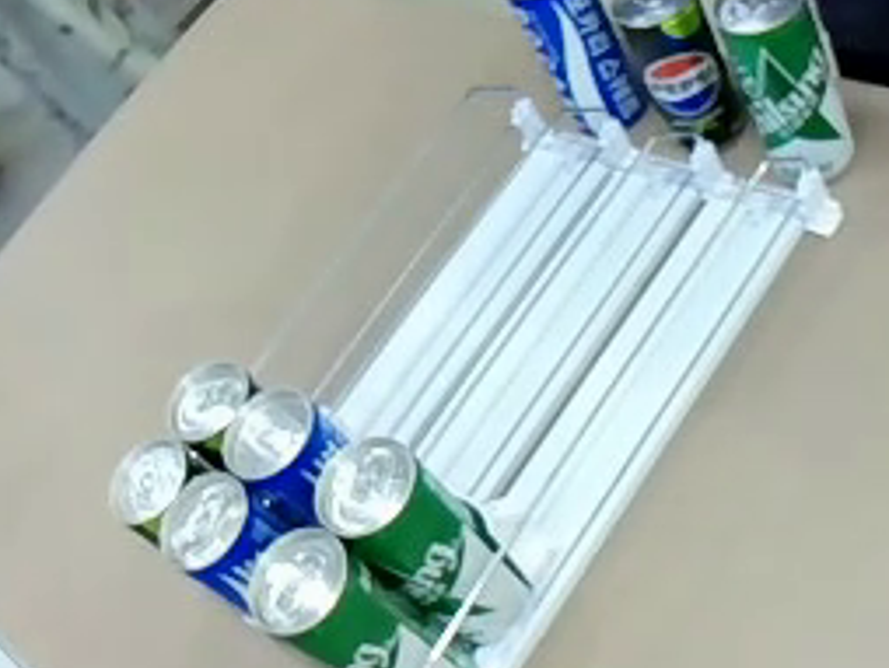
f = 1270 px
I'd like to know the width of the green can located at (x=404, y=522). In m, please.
0.05
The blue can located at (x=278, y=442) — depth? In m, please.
0.60
